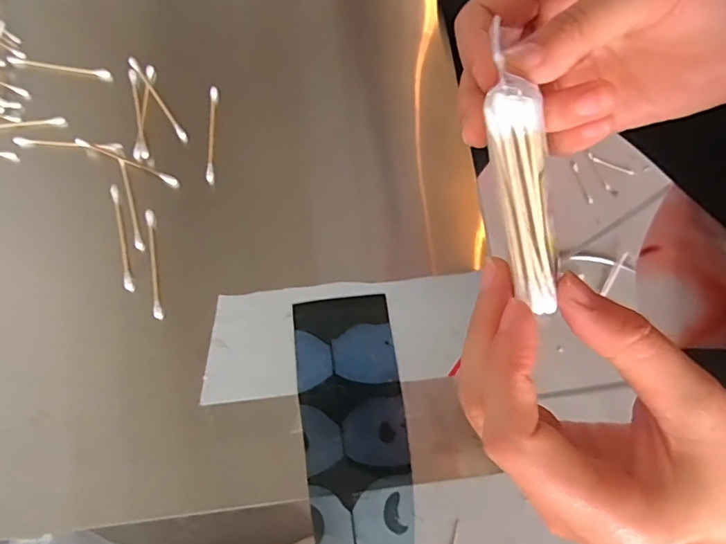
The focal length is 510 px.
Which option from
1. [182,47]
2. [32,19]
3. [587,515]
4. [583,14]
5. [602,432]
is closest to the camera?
[587,515]

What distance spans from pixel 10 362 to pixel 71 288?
55mm

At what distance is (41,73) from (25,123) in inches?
1.76

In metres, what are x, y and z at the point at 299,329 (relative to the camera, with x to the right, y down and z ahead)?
(-0.040, 0.036, 0.321)

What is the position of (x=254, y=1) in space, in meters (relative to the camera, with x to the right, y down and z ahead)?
(-0.109, -0.273, 0.517)

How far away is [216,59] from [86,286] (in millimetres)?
300

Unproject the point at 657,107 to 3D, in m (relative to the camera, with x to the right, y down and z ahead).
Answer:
(0.122, -0.068, 0.214)

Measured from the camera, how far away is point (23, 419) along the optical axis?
30.2 cm

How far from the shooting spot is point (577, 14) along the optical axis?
17.4 cm

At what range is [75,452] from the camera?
0.297 meters

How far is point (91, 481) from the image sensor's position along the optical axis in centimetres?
29.1

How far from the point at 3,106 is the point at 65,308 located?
0.148 metres

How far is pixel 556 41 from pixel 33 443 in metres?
0.334

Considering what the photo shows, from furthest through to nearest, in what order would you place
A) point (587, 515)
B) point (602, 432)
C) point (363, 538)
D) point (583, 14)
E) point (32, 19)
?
point (32, 19), point (363, 538), point (602, 432), point (583, 14), point (587, 515)

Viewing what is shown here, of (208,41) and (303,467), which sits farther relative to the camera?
(208,41)

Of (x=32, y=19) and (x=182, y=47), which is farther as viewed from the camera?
(x=182, y=47)

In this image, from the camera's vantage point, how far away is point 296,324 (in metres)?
0.322

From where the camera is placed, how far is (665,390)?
163 mm

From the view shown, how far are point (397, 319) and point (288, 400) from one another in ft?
0.273

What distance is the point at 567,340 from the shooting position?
30.28 inches

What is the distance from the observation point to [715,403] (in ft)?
0.536

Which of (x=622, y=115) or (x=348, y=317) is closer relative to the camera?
(x=622, y=115)

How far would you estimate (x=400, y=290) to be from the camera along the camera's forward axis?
0.329m
